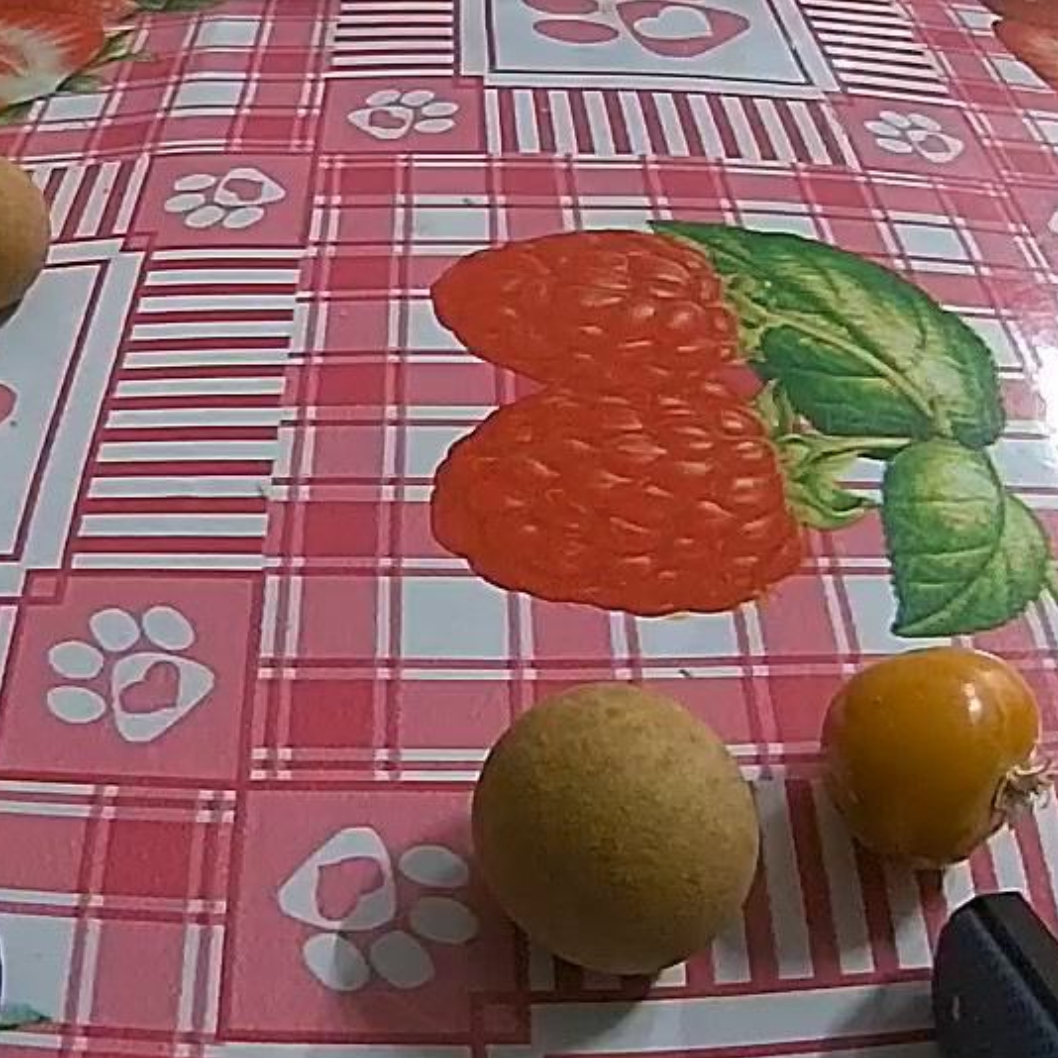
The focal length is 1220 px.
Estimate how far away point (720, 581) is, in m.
0.149
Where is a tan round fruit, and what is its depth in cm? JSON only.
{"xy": [613, 827], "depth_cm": 10.4}
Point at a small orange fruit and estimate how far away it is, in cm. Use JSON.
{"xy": [934, 728], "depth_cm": 11.3}
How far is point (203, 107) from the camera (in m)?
0.218
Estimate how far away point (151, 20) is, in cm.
24.6
